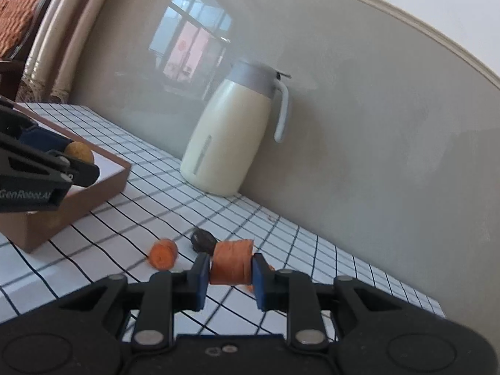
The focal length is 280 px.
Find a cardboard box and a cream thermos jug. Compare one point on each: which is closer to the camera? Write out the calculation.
Cardboard box: pixel (27, 230), depth ≈ 19.0 cm
Cream thermos jug: pixel (225, 139), depth ≈ 49.7 cm
Depths: 19.0 < 49.7
Answer: cardboard box
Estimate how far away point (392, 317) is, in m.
0.059
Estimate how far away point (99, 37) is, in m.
0.701
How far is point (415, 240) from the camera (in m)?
0.515
